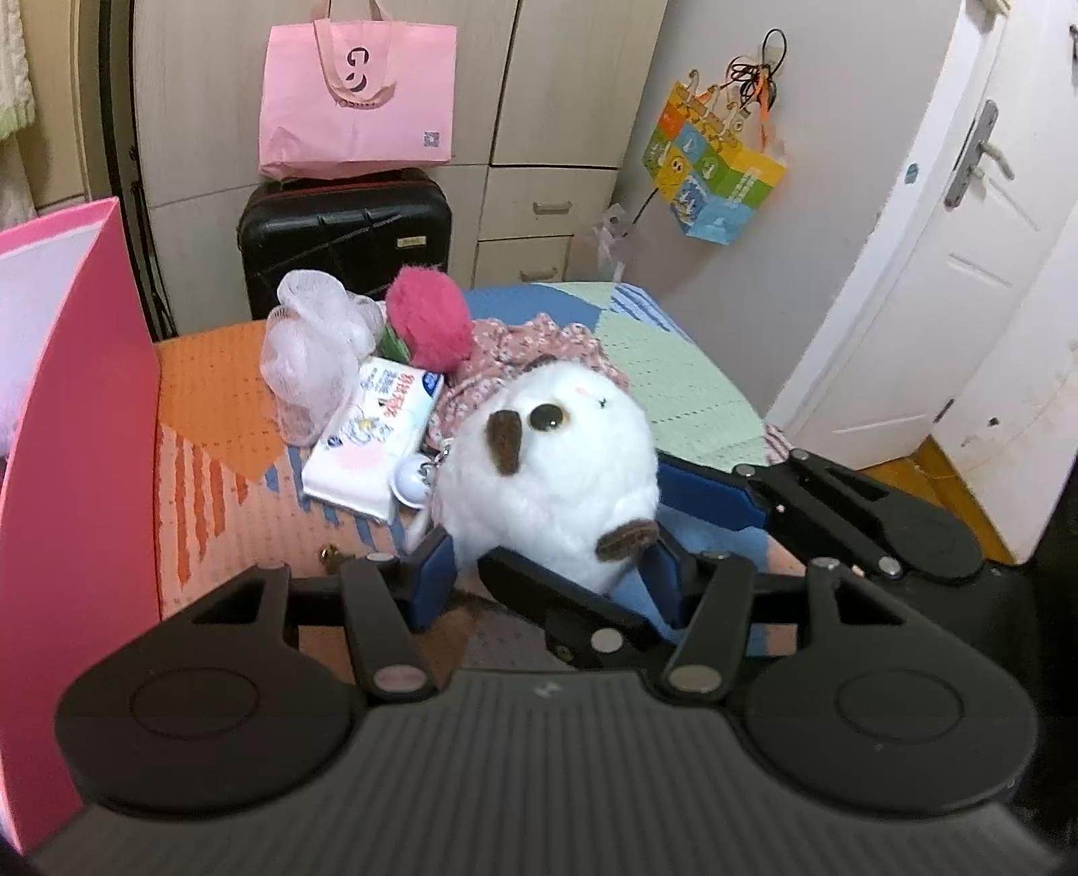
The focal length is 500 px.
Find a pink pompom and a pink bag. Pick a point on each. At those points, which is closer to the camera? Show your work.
Pink pompom: at (427, 319), depth ≈ 22.9 cm
Pink bag: at (358, 95), depth ≈ 61.6 cm
Comparison: 22.9 < 61.6
Answer: pink pompom
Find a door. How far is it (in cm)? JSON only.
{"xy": [944, 270], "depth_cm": 69.7}
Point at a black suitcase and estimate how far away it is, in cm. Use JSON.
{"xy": [344, 236], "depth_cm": 68.2}
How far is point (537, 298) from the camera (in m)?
0.346
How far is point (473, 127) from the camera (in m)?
0.859
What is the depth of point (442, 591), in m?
0.117
